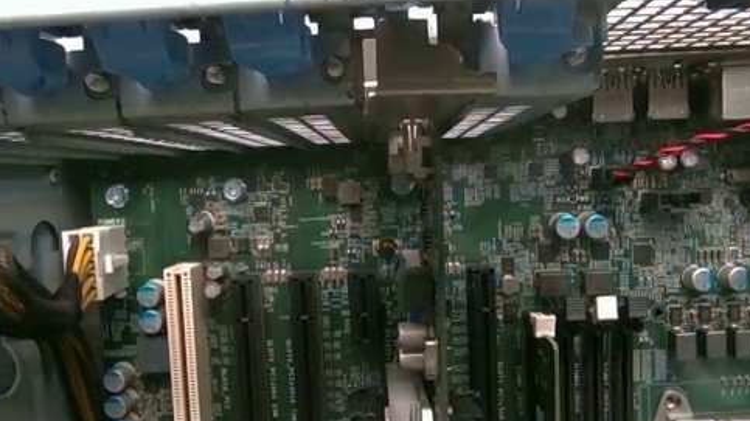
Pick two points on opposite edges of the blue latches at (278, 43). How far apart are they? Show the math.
Actual size ≈ 1.3 cm
Endpoints: (228, 49), (313, 40)
Apparent size = sqrt((313 - 228)^2 + (49 - 40)^2) = 85 px
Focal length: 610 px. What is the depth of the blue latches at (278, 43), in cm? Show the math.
Depth = focal length * actual size / apparent size = 610 * 1.3 / 85 = 9.3 cm
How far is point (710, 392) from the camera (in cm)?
21.5
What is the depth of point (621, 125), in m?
0.210
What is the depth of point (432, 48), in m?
0.103
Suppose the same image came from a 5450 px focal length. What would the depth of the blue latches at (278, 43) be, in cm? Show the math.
Depth = focal length * actual size / apparent size = 5450 * 1.3 / 85 = 83.4 cm
